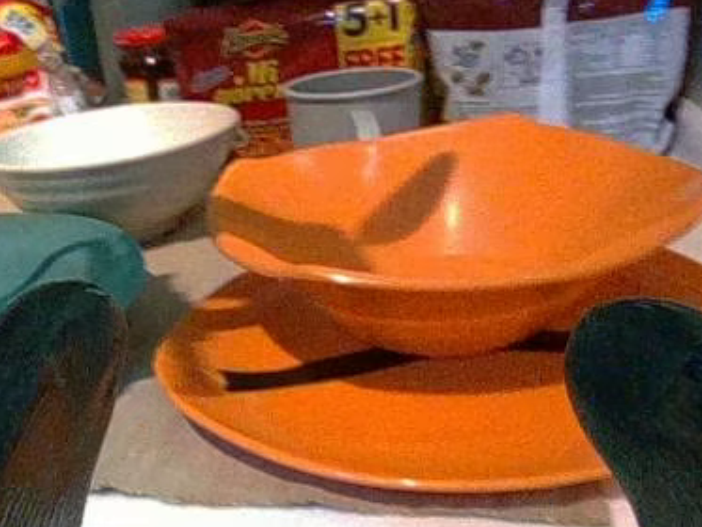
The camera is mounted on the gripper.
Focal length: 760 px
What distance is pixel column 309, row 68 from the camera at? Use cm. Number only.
51.9
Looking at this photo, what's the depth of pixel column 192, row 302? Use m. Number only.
0.354
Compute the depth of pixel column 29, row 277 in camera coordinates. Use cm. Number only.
37.8
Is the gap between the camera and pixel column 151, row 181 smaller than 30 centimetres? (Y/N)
N
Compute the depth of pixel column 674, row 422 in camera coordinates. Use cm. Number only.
8.2
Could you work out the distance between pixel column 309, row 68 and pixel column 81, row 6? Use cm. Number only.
27.0
